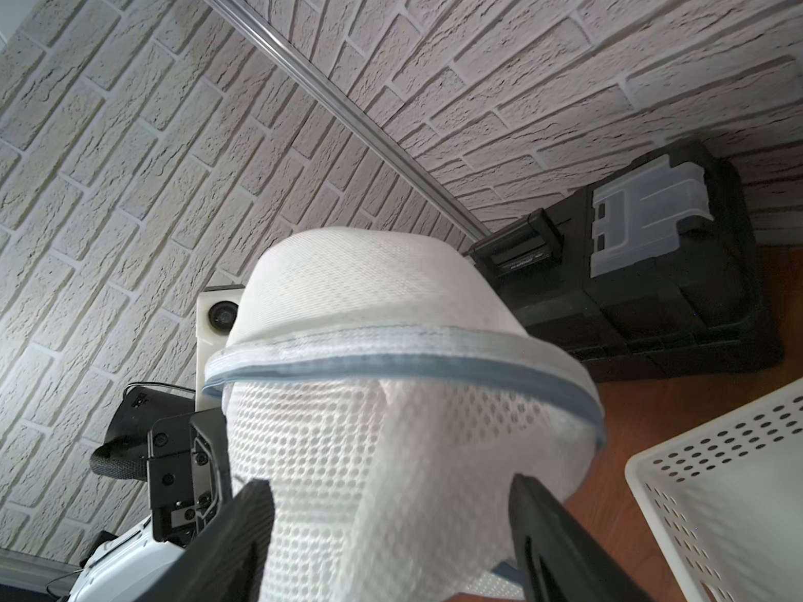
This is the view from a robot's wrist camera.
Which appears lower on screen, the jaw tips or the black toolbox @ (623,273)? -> the jaw tips
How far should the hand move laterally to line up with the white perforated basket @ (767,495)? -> 0.342 m to the right
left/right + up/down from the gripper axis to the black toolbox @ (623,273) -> 0.232 m to the right; 0.043 m down
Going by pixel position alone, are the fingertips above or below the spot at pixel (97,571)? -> above
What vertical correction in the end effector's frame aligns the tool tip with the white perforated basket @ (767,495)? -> 0.201 m down
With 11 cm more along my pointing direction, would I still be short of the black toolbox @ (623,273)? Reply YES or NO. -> YES
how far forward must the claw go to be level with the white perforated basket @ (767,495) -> 0.150 m
